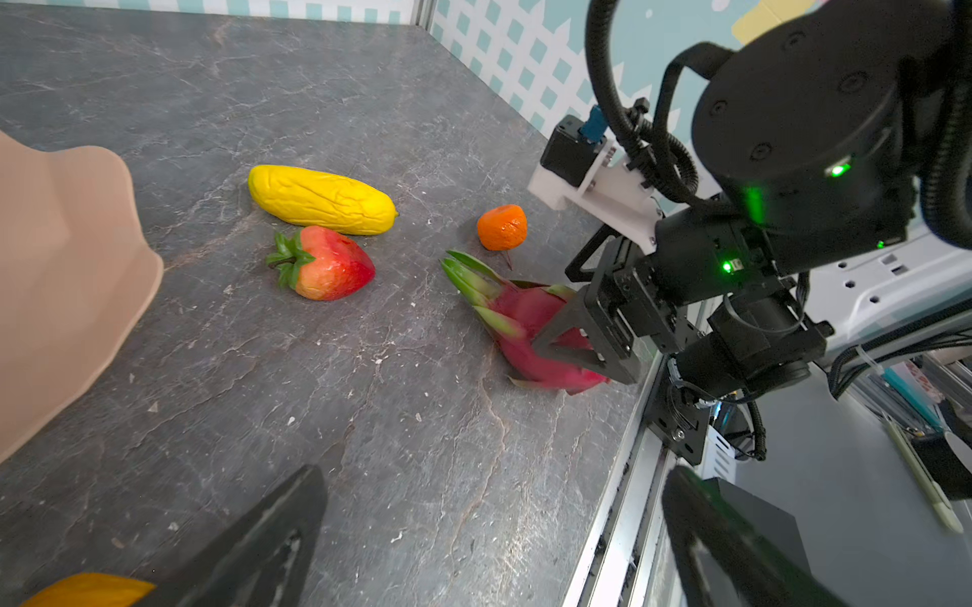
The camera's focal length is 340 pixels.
Reading the picture like a line of English text, which of the orange-yellow fruit at column 88, row 590 or the strawberry at column 325, row 264 would you reach last?
the strawberry

If this photo were mirrored top-to-bottom, would the strawberry at column 325, row 264 appear on the right or left of the orange-yellow fruit at column 88, row 590?
right

After a pan to centre the yellow oblong fruit at column 321, row 200 that goes twice as far as needed, on which side of centre does the yellow oblong fruit at column 321, row 200 end up, right or left?
right

